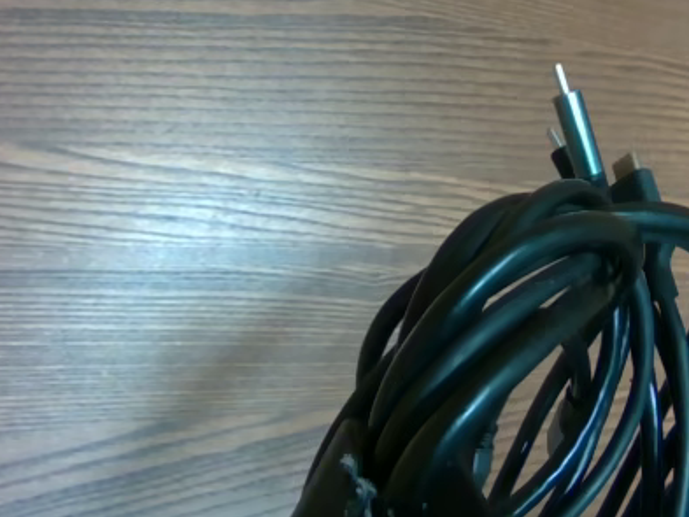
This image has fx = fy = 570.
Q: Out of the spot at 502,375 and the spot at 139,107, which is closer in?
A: The spot at 502,375.
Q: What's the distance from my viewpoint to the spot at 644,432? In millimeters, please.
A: 124 mm.
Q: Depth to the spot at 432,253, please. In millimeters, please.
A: 408 mm.
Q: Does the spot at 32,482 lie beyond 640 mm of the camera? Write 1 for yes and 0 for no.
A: 0
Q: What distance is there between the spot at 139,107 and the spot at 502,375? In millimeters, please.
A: 340 mm.
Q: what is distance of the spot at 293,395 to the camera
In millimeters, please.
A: 377 mm.
